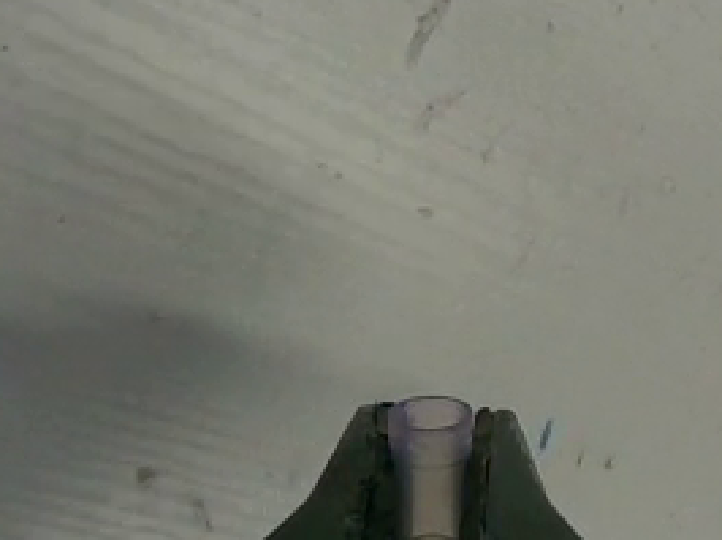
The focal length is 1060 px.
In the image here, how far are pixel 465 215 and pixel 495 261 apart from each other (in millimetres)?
11

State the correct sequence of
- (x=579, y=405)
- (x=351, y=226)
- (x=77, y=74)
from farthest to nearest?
(x=579, y=405) → (x=351, y=226) → (x=77, y=74)

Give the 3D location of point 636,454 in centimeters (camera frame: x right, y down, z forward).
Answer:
(5.8, 3.9, 21.9)

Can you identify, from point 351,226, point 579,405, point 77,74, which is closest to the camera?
point 77,74

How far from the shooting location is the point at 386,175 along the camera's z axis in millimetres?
186

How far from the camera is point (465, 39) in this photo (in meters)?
0.188

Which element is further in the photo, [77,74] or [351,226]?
[351,226]

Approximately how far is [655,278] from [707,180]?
24mm

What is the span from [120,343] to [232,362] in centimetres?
1.8

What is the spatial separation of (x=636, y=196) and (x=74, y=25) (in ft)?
0.359

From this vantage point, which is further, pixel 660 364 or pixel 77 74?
pixel 660 364

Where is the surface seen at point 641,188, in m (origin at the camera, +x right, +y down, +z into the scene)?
(0.057, -0.016, 0.209)

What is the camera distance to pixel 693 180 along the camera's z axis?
21.4cm

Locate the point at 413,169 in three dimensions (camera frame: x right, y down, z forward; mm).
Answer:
(10, -18, 188)

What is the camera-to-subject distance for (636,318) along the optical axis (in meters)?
0.213

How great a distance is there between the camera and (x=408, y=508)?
116 millimetres

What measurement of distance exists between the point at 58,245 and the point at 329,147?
0.046 meters

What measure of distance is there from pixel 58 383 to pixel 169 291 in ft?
0.071

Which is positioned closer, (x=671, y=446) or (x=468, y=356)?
(x=468, y=356)

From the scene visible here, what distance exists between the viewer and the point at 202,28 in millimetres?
170

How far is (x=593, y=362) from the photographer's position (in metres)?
0.210

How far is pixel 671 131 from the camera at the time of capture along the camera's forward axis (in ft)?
0.687

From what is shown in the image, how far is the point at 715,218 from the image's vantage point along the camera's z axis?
21.8cm
